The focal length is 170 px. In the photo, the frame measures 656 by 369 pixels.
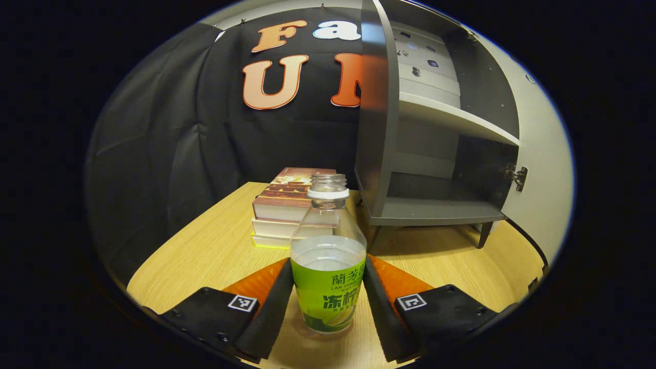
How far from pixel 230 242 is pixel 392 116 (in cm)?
39.6

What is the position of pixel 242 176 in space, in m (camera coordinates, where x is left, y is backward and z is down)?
(0.410, -0.712, -0.057)

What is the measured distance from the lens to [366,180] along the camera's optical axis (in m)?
0.294

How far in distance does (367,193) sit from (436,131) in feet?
1.245

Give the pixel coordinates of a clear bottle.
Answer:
[328, 287]

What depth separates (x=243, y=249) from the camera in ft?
0.931

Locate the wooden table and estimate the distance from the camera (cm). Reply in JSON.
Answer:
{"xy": [215, 250], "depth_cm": 26.1}

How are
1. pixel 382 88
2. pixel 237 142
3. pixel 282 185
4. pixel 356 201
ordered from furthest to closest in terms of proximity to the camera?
pixel 237 142 → pixel 356 201 → pixel 282 185 → pixel 382 88

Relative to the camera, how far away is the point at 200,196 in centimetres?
67.3

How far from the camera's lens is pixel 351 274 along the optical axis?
0.335 feet

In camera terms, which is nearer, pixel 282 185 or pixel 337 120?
pixel 282 185

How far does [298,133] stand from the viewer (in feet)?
2.038

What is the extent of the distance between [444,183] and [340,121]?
45.5 cm

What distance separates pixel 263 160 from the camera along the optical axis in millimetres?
670

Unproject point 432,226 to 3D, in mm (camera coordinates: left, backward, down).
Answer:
(-302, -392, 131)

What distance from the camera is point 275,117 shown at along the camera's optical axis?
0.594 meters

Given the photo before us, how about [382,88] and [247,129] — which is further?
[247,129]

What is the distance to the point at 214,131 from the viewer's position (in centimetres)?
62.0

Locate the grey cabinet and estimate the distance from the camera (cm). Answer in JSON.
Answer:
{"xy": [435, 210], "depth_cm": 24.0}

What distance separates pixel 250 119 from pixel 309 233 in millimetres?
693
